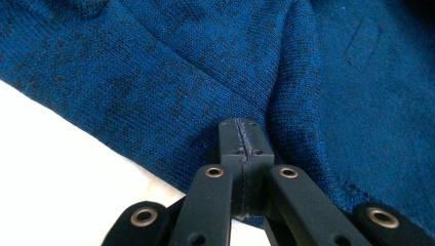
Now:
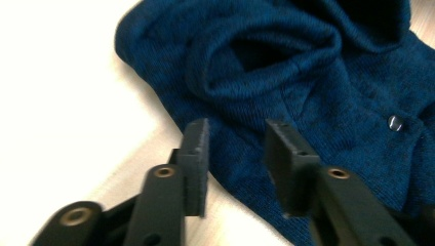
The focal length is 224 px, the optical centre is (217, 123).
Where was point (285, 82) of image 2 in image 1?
out of view
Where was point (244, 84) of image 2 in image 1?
out of view
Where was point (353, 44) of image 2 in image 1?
out of view
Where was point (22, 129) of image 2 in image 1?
out of view
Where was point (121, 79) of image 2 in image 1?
out of view
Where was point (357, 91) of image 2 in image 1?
out of view
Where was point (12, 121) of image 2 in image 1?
out of view
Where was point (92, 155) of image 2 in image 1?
out of view
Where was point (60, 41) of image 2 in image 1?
out of view
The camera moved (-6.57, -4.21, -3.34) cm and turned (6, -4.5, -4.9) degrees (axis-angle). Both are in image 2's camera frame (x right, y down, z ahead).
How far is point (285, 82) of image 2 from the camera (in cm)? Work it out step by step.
In image 1: out of view, so can't triangulate
Depth by eye ≈ 13.9 cm
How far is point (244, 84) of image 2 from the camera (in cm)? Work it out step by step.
In image 1: out of view, so can't triangulate
Depth by eye ≈ 11.9 cm
